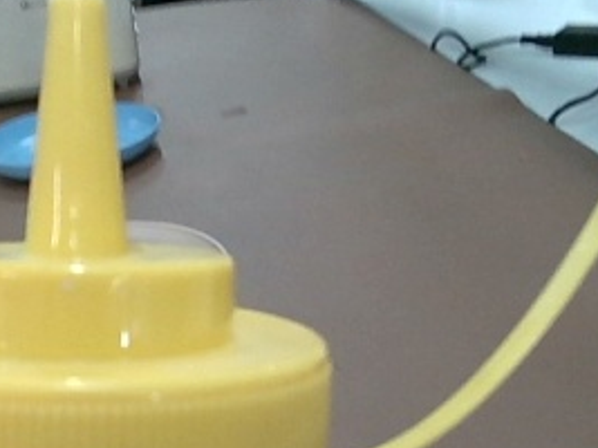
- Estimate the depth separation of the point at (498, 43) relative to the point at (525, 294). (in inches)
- Approximately 23.1in.
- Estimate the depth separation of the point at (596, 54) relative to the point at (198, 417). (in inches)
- Approximately 40.0in.
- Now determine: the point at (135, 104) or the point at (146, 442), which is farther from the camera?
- The point at (135, 104).
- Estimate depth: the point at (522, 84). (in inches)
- Approximately 41.0in.
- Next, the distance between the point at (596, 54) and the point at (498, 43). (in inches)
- Approximately 5.2in.
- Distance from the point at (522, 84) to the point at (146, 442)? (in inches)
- Approximately 39.9in.
